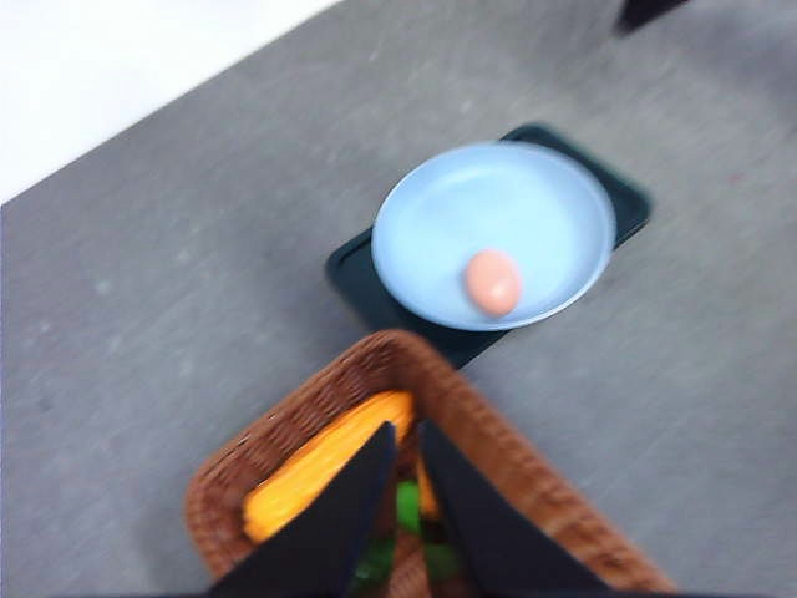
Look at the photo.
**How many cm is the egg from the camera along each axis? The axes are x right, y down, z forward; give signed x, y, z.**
6.5, -1.0, 46.4

